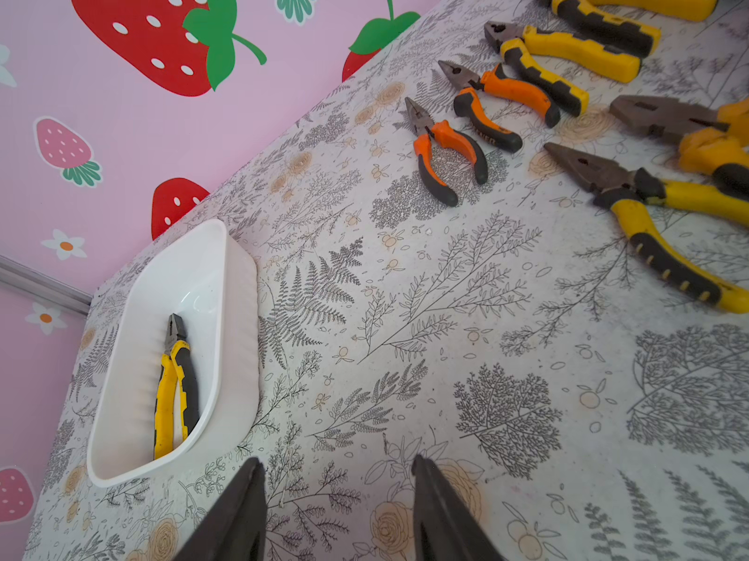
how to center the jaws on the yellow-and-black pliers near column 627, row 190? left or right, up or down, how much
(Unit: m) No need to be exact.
right: 0.18 and up: 0.05

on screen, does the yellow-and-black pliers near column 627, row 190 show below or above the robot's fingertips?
above

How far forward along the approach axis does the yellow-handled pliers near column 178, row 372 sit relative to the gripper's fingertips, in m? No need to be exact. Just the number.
0.20

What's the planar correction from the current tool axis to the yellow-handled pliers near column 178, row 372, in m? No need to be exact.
left: 0.18 and down: 0.14

